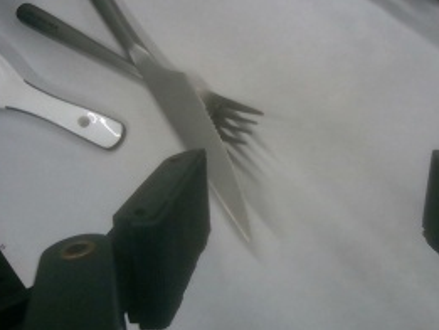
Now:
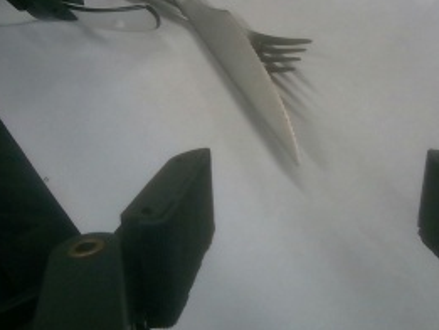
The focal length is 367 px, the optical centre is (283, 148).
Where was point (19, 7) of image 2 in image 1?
moved
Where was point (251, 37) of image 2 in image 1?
[207, 100]
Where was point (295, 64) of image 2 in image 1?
[251, 129]
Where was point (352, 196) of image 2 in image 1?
[307, 266]
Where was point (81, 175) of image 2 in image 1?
[38, 243]
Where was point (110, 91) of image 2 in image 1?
[67, 154]
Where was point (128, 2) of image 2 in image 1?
[87, 59]
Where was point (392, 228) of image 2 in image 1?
[347, 299]
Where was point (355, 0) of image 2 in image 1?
[313, 60]
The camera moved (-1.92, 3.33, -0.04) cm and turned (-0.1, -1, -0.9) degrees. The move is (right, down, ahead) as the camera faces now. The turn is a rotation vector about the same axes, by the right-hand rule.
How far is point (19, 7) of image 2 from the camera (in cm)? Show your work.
Match in image 1: it moved, so can't triangulate
Estimated depth: about 19.2 cm
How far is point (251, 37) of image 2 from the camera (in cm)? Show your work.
Match in image 1: (207, 100)
Lens distortion: small
Corrected for the turn = (207, 100) rotated by (0.1, 1, 0.9) degrees = (214, 98)
Parallax in y = 98 - 37 = 61 px
Pixels from centre = 98 - 148 = -50 px
Depth = (focal length * move down - pixels from centre * move ahead) / parallax = (367 * 3.33 - (-50) * (-0.04)) / 61 = (1222.11 - 2) / 61 = 1220.11 / 61 = 20.0 cm
